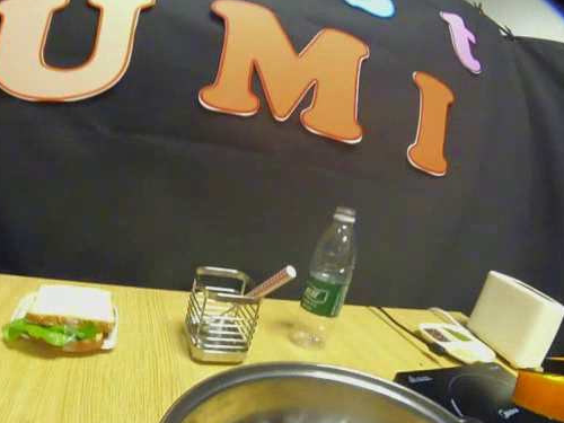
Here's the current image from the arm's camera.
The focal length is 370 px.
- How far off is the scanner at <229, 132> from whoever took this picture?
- No scanner in view, so I can't say.
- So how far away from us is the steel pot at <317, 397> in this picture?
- Around 11.3 in.
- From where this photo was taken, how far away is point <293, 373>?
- Depth: 11.2 in.
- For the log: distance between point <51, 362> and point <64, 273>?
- roughly 15.4 in
